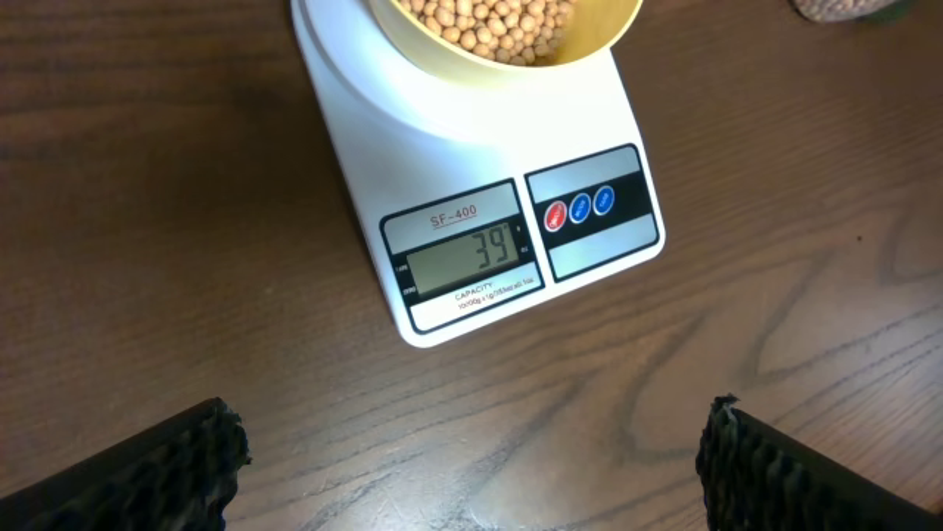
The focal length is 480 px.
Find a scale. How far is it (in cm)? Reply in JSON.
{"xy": [498, 176], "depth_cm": 22.6}
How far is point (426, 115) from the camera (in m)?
0.207
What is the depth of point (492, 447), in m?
0.235
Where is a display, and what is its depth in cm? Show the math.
Pixel: (476, 252)
Edges: (413, 274), (512, 241)
Size in pixels = √((512 − 413)² + (274 − 241)²) = 104 px
True size ≈ 5.0 cm
Distance from the camera = focal length × true size ÷ size in pixels = 480 × 5.0 ÷ 104 = 23.1 cm
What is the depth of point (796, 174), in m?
0.310
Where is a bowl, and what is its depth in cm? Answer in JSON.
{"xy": [410, 36], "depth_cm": 16.9}
